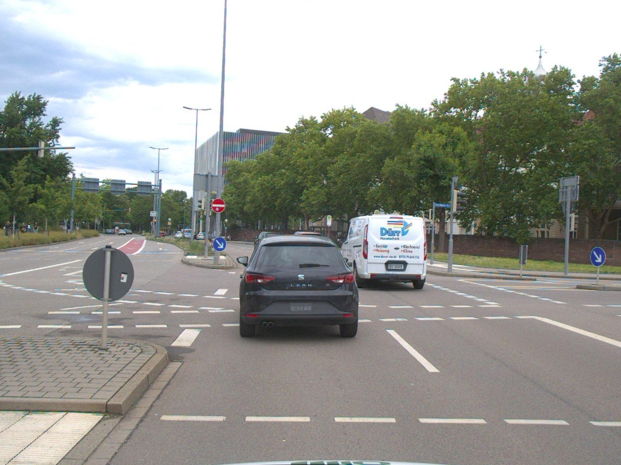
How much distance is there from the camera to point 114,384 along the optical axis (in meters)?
5.89

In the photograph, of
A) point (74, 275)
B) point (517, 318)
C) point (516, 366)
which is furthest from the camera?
point (74, 275)

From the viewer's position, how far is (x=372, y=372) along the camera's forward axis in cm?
771

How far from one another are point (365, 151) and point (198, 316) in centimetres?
6488

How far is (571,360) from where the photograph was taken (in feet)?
26.7

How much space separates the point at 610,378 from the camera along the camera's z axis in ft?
23.2

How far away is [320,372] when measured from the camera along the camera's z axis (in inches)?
284

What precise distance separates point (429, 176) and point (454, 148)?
549cm

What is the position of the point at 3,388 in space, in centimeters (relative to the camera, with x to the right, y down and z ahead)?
(-278, 135, 568)

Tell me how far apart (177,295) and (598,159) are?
165 ft

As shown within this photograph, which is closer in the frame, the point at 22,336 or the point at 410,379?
the point at 410,379

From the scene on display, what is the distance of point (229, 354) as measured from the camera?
8.18 meters

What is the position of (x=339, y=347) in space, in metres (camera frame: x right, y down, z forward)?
(0.40, 1.51, 8.67)

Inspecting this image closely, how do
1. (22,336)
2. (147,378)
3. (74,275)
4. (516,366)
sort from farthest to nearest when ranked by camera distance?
(74,275) > (22,336) > (516,366) > (147,378)

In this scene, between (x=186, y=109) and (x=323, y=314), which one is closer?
(x=323, y=314)

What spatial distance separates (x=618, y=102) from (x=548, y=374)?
56.2 metres

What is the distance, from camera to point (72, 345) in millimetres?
7700

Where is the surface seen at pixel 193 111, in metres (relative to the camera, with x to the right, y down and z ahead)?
(-10.84, -10.74, 58.05)

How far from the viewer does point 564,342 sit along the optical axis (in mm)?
9432

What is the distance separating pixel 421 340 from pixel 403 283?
7.05 metres

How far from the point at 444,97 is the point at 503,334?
5880 cm

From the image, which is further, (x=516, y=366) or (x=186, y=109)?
(x=186, y=109)

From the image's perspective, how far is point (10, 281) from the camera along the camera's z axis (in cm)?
1852
